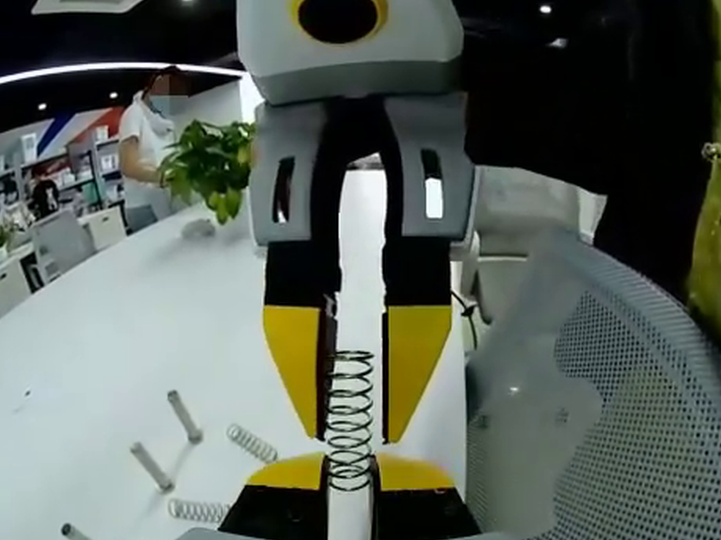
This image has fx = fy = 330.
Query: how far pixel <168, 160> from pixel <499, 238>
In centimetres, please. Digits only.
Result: 113.0
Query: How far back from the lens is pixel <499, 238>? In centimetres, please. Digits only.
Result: 118.8
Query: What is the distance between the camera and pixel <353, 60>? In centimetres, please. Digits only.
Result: 9.8
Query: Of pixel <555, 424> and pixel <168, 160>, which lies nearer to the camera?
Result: pixel <555, 424>
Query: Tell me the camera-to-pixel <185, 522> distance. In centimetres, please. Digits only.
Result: 17.3
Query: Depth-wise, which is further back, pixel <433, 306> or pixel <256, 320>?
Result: pixel <256, 320>
